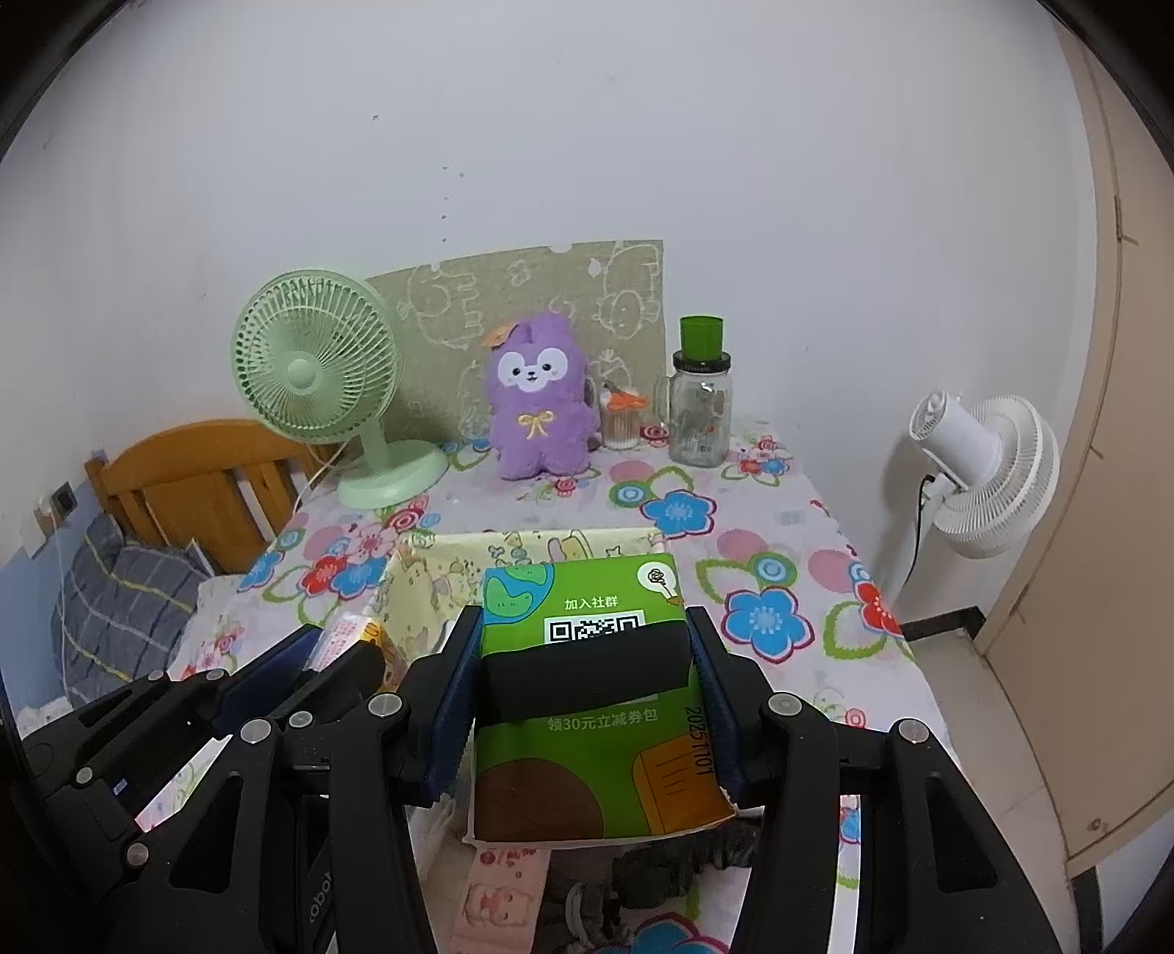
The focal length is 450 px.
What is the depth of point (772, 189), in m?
0.478
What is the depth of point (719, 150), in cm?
45.3
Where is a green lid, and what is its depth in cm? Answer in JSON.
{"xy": [698, 329], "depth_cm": 47.8}
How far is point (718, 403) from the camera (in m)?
0.517
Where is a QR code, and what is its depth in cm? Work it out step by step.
Position in the image: (560, 627)
Endpoints: (544, 631), (644, 622)
Apparent size = sqrt((644 - 544)**2 + (631 - 622)**2) = 100 px
Real size ~ 2.3 cm
Distance = focal length * real size / apparent size = 450 * 2.3 / 100 = 10.3 cm
